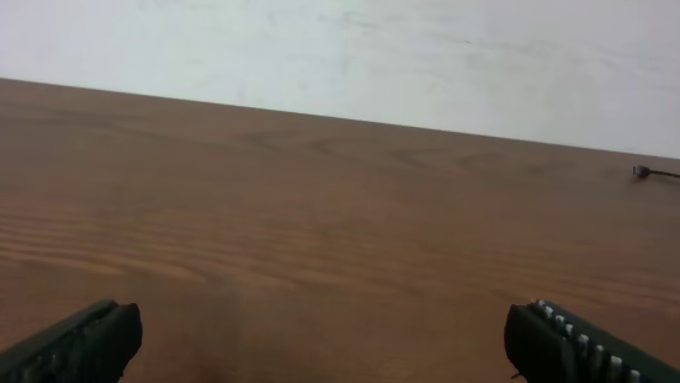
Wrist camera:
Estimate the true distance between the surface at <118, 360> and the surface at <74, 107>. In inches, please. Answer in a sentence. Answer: The actual distance between the surface at <118, 360> and the surface at <74, 107> is close to 21.3 inches.
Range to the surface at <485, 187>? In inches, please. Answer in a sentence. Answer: From the viewpoint of this photo, the surface at <485, 187> is 20.2 inches away.
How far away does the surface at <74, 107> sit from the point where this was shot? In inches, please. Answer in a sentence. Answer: The surface at <74, 107> is at a depth of 20.3 inches.
